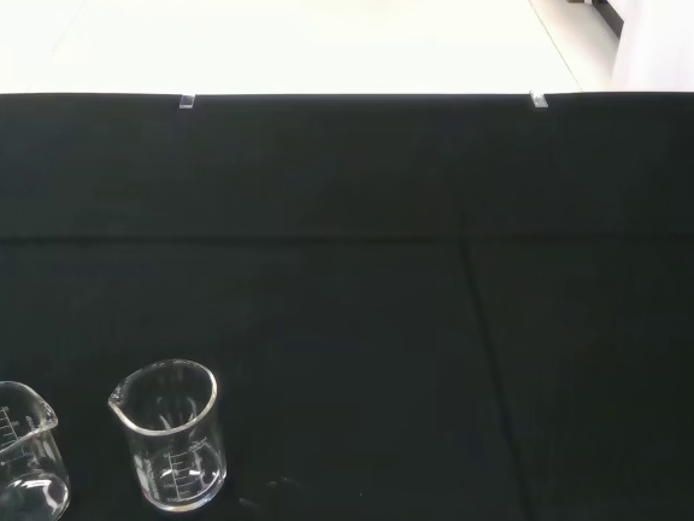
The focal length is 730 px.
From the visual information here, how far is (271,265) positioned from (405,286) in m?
0.140

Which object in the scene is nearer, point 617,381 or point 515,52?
point 617,381

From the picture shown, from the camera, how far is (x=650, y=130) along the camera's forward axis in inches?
38.69

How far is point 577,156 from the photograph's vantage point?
0.933 metres

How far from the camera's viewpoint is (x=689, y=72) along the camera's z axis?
59.52 inches

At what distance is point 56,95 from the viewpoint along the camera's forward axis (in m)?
1.033

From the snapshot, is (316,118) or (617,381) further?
(316,118)

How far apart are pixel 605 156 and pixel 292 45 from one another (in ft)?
6.144

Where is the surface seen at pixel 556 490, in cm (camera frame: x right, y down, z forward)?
(16.0, 17.6, 56.4)

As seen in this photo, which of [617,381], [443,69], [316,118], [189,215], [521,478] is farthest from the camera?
[443,69]

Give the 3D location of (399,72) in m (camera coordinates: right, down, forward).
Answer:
(0.177, -0.633, 2.480)

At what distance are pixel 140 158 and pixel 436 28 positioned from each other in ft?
6.844

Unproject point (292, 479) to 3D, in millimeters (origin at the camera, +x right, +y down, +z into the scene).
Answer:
(-42, 168, 568)

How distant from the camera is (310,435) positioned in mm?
599

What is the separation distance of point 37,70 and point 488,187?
6.591ft

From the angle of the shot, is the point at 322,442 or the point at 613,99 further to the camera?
the point at 613,99

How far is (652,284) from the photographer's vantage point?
0.747 metres

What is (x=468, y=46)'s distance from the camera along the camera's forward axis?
8.712 feet

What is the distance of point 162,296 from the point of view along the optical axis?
28.52 inches

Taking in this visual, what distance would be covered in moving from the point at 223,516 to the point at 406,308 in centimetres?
26.6

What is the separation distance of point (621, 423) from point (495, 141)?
45.4 centimetres

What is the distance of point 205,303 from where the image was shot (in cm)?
71.8

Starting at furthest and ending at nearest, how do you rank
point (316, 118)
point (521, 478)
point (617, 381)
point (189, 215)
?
1. point (316, 118)
2. point (189, 215)
3. point (617, 381)
4. point (521, 478)
